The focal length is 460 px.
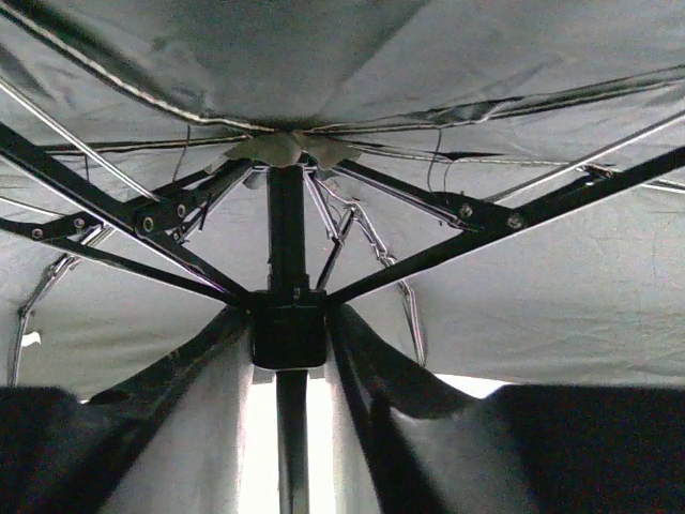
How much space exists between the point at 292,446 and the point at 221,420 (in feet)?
0.170

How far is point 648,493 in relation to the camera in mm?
31

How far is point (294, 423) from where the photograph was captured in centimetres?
12.9

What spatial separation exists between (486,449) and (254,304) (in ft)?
0.332

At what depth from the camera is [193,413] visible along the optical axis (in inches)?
2.53

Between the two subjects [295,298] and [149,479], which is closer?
[149,479]

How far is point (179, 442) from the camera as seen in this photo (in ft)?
0.173

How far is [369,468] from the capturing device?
6.6 cm

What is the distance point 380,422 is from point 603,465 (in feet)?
0.101

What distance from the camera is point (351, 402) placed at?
8.5 cm

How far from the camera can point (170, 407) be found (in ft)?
0.206

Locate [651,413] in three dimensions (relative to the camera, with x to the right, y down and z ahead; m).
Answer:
(0.022, 0.011, 0.035)

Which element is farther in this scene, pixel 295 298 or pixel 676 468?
pixel 295 298

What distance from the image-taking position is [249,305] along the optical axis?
0.428 feet

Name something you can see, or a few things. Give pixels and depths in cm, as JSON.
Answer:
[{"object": "black runner block", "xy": [288, 332], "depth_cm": 12.8}]

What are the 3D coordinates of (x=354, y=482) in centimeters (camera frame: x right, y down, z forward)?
(0.2, 4.0, 8.2)
